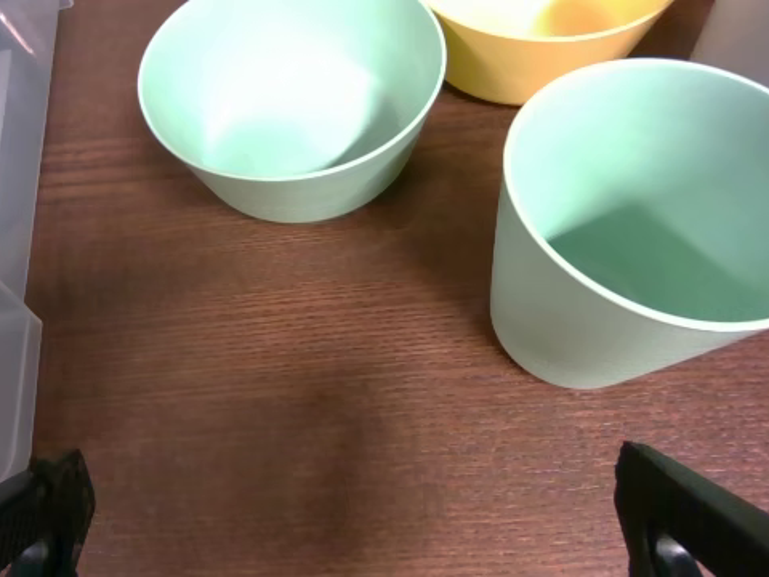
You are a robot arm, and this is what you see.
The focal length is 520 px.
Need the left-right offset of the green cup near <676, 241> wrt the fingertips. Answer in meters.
right: 0.108 m
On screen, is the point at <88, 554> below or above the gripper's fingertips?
below
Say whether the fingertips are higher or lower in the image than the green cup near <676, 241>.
lower
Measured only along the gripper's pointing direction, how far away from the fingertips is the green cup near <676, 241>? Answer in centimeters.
8.6 cm
